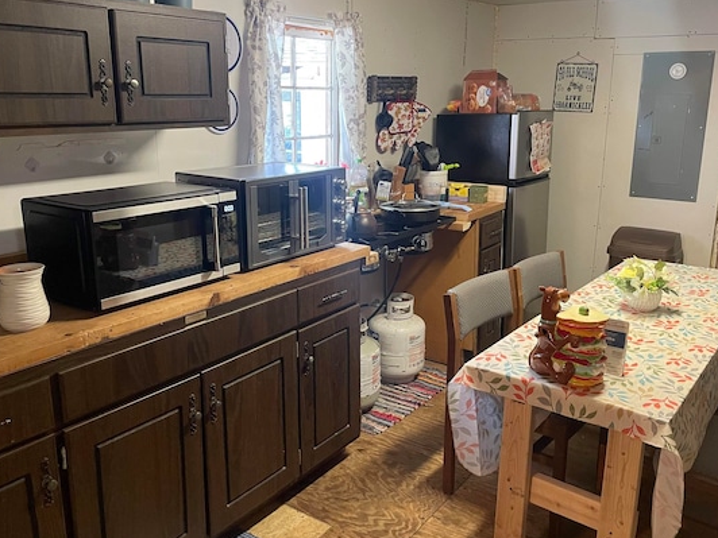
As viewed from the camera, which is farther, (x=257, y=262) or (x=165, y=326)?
(x=257, y=262)

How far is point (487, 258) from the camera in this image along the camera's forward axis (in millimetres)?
3911

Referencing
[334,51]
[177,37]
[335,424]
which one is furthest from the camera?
[334,51]

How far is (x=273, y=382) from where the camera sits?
237cm

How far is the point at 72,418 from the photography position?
5.74ft

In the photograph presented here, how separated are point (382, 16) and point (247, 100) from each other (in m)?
1.27

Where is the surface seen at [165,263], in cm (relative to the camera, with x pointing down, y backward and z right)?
(-2, -205, -61)

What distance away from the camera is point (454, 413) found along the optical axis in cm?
209

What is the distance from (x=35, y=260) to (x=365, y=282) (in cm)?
214

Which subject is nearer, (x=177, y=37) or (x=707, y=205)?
(x=177, y=37)

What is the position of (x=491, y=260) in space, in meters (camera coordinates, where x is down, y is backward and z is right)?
(-0.05, -3.97, 0.82)

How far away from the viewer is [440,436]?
10.2ft

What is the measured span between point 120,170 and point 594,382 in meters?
1.84

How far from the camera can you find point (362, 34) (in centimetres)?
359

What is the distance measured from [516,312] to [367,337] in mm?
902

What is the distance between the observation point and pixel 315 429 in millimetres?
2627

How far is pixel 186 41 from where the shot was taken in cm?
224

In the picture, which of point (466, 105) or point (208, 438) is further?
point (466, 105)

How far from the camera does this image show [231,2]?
9.32 ft

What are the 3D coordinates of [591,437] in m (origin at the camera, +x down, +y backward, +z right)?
(0.80, -3.08, 1.11)

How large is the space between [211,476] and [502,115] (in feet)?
9.44

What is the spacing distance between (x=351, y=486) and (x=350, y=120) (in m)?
1.94

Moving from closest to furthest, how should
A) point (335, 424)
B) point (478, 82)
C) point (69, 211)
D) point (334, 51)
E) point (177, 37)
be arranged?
1. point (69, 211)
2. point (177, 37)
3. point (335, 424)
4. point (334, 51)
5. point (478, 82)
